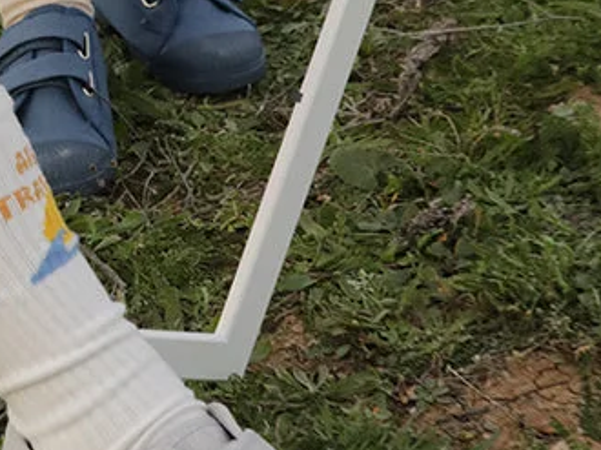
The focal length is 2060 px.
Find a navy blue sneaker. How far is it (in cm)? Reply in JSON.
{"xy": [61, 95], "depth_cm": 109.5}
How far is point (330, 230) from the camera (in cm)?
104.3
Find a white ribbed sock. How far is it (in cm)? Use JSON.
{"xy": [26, 292], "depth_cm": 78.6}
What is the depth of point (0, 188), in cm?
78.2
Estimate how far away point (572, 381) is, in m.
0.931
